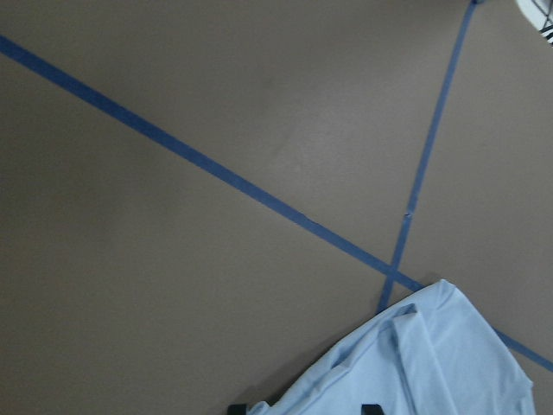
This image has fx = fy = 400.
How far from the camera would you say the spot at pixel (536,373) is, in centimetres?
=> Maybe 37.2 centimetres.
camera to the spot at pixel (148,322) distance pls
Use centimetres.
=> The camera is 24.4 centimetres from the spot at pixel (148,322).
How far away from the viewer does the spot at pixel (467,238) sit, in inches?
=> Roughly 14.1 inches from the viewpoint.
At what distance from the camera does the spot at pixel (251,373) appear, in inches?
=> 10.4 inches or so.
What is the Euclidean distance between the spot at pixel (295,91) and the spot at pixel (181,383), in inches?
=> That's roughly 8.5 inches.
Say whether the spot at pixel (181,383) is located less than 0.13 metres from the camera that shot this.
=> no
